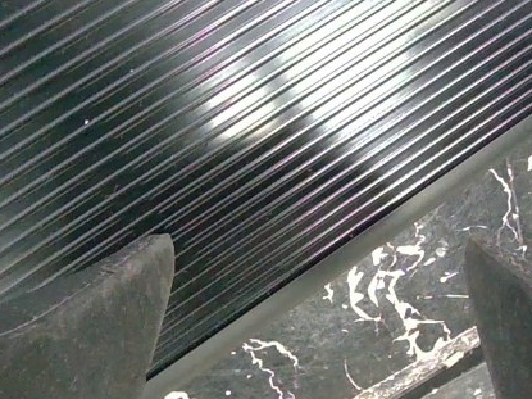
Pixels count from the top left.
Are the gripper fingertips closer than 100mm to the ribbed briefcase at (245,69)? Yes or no? -> yes
